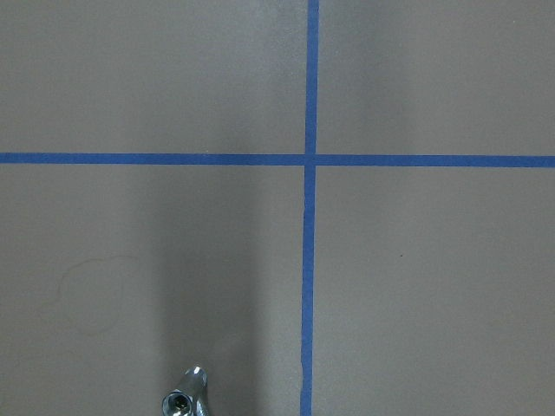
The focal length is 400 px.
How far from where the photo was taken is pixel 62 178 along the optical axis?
369mm

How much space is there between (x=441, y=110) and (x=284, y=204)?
16.2 centimetres

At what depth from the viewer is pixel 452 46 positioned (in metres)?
0.353

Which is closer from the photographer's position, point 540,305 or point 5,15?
point 540,305

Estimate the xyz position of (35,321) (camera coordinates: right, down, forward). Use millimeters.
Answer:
(-224, 106, 370)

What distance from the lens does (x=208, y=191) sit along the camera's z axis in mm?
363

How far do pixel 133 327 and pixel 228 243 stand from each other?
0.116 meters

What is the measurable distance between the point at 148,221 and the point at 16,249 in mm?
128

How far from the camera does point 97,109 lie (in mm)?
368

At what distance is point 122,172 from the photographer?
367 millimetres

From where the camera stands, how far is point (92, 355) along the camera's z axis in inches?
14.47

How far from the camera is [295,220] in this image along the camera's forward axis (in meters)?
0.359

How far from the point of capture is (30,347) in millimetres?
370

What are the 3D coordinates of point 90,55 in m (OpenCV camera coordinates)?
(-0.172, -0.139, 0.368)

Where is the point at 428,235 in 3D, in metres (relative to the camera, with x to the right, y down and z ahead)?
(0.133, 0.025, 0.353)

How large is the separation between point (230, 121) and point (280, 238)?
4.54 inches

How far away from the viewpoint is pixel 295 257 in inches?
14.13

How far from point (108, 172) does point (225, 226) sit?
0.118 metres

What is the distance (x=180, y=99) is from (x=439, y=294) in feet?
0.951
